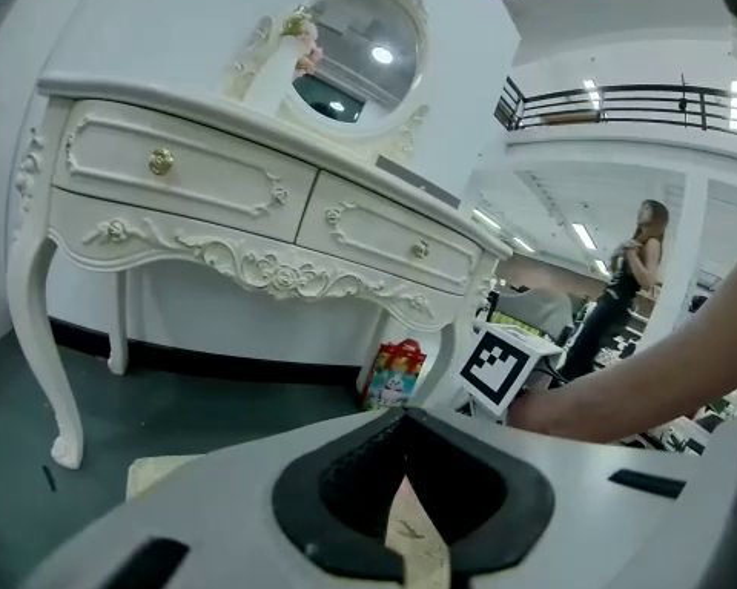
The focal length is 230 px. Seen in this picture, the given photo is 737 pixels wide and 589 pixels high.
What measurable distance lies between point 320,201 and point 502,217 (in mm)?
6105

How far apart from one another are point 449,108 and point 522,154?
2.691 meters

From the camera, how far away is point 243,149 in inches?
10.39

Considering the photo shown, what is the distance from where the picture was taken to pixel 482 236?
44.4cm

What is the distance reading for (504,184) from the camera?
3433 mm

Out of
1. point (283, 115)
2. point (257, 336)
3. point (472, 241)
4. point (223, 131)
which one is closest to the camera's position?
point (223, 131)

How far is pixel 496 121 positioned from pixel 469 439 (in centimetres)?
379.6

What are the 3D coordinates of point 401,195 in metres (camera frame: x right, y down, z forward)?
(0.050, -0.160, 0.352)

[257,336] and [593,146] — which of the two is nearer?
[257,336]

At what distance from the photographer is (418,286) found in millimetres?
434

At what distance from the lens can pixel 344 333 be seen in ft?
3.113

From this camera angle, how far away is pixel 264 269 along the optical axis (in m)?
0.337

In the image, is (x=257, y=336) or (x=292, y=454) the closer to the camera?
(x=292, y=454)

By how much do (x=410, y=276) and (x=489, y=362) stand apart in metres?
0.257

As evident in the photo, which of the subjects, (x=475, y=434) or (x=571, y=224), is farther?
(x=571, y=224)

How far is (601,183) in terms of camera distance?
6.314 ft

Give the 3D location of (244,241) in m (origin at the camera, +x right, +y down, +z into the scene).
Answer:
(-0.178, -0.075, 0.314)

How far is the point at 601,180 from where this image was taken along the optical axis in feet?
5.984

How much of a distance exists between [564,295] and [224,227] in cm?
157.8

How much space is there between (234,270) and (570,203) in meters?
4.820

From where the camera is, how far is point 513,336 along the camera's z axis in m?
0.181

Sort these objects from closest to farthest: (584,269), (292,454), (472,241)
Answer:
(292,454) < (472,241) < (584,269)

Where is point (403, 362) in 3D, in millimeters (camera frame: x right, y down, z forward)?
(125, 257, 836)
